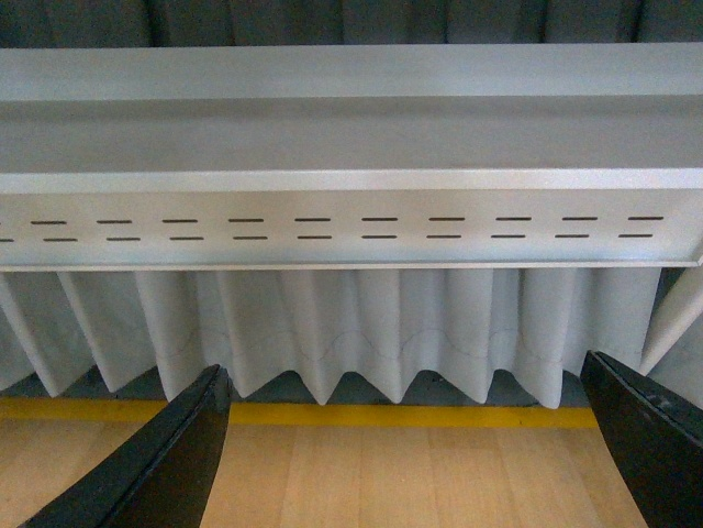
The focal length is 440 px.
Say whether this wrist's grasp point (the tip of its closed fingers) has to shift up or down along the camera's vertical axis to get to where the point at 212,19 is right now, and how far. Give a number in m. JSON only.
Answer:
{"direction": "up", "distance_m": 0.332}

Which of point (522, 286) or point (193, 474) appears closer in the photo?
point (193, 474)

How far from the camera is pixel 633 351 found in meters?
0.685

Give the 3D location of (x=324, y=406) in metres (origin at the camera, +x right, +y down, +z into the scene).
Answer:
(-0.050, 0.249, 0.795)

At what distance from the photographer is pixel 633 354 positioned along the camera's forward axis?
686 millimetres

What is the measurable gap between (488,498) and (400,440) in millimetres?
161

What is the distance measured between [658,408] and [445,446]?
0.725 meters

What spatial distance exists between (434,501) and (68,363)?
0.669 metres

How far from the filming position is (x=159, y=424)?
78 mm

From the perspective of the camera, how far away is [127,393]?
79.0cm

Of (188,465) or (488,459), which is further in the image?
(488,459)

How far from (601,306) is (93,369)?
902 millimetres

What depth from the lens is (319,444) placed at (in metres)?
0.742

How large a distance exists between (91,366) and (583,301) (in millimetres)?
848

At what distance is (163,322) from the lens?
0.704 metres

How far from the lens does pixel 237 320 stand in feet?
2.372

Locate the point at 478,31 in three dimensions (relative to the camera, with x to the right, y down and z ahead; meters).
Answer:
(0.156, -0.294, 0.536)

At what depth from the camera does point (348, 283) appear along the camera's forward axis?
0.731 meters

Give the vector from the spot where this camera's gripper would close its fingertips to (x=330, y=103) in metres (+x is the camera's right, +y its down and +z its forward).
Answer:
(-0.033, -0.209, 0.393)

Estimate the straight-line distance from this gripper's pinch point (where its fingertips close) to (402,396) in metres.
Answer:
0.658

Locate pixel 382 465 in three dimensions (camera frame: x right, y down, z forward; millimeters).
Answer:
(51, 321, 713)

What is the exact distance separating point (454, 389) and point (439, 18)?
0.598m

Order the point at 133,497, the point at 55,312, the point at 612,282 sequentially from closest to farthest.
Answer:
the point at 133,497 < the point at 612,282 < the point at 55,312

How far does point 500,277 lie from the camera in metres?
0.709

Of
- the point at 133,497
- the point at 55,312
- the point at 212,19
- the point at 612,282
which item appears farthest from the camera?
the point at 55,312

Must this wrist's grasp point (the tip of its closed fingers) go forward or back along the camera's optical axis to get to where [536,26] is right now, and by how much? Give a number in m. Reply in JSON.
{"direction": "forward", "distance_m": 0.435}
